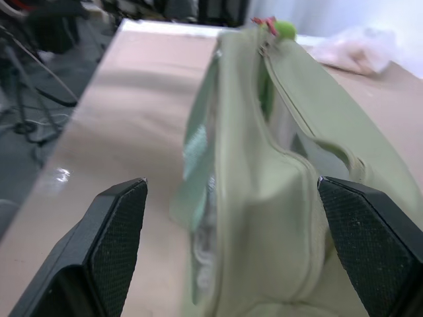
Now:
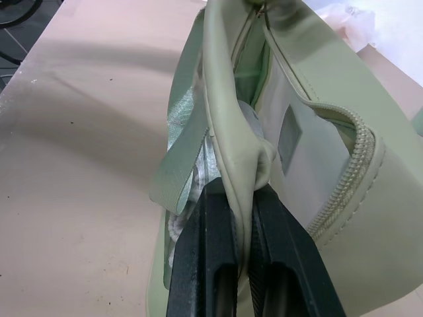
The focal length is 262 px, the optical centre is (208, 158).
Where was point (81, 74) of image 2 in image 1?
[122, 115]
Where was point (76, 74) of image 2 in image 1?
[118, 116]
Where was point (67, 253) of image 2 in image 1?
hidden
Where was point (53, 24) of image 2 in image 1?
[98, 74]
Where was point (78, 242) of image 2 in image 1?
hidden
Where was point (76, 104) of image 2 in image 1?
[119, 141]
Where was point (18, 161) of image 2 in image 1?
[75, 191]
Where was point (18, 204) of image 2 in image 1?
hidden
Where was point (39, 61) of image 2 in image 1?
[88, 107]
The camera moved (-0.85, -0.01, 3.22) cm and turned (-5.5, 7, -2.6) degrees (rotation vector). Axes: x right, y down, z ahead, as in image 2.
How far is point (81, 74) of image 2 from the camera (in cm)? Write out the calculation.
Same point in image 1: (122, 115)
Lens distortion: small
With the camera's turn undone = (122, 115) rotated by (5.5, -7, 2.6) degrees = (85, 81)
Disparity in y = 81 − 74 = 7 px, too small to triangulate
Estimated depth ≈ 32.7 cm
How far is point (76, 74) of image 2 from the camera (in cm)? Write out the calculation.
Same point in image 1: (118, 116)
Lens distortion: small
With the camera's turn undone = (118, 116) rotated by (5.5, -7, 2.6) degrees = (81, 82)
Disparity in y = 82 − 74 = 8 px, too small to triangulate
Estimated depth ≈ 32.4 cm
